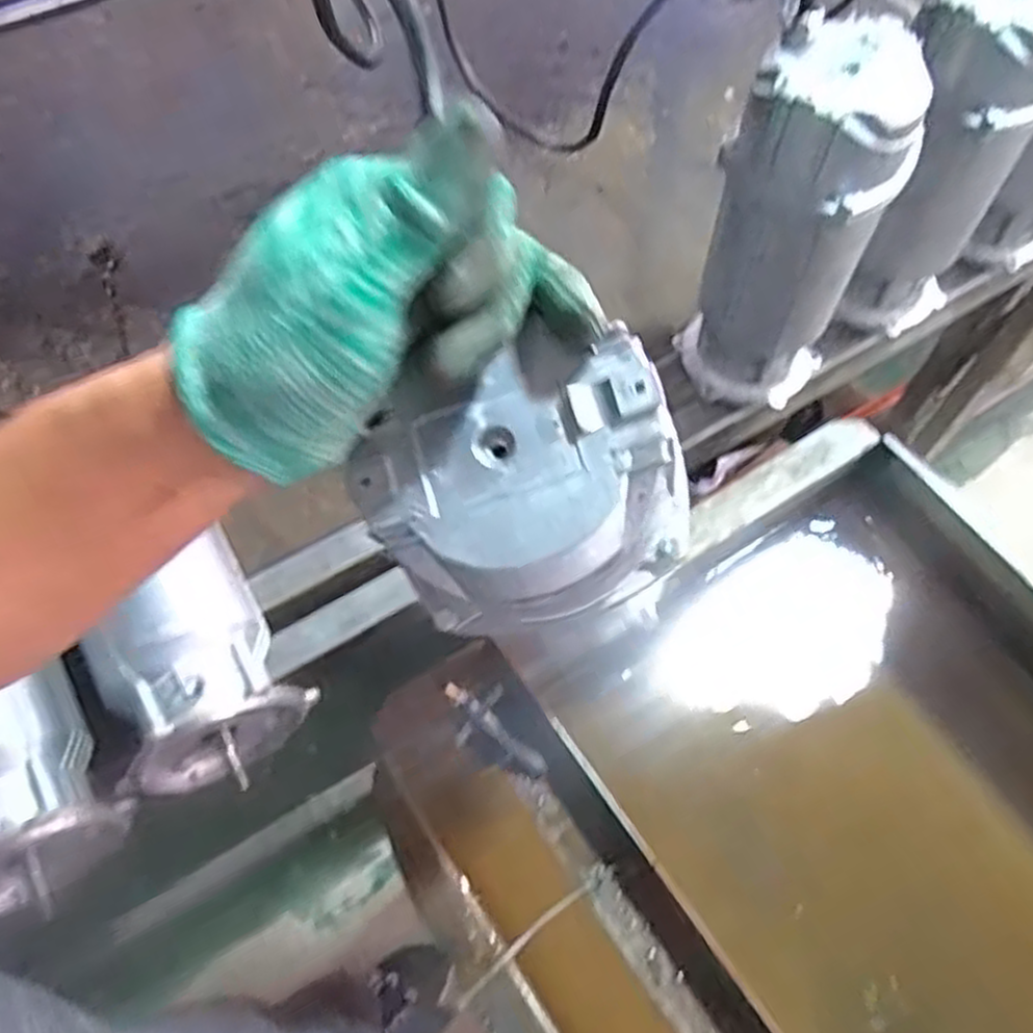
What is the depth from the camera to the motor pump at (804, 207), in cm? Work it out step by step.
Edges: (882, 14), (719, 403)
Real size across the view ≈ 36.0 cm
Size in pixels = √((882 - 719)² + (403 - 14)²) = 422 px
Focal length ≈ 810 px
Depth = focal length · real size / size in pixels = 810 · 36.0 / 422 = 69.1 cm
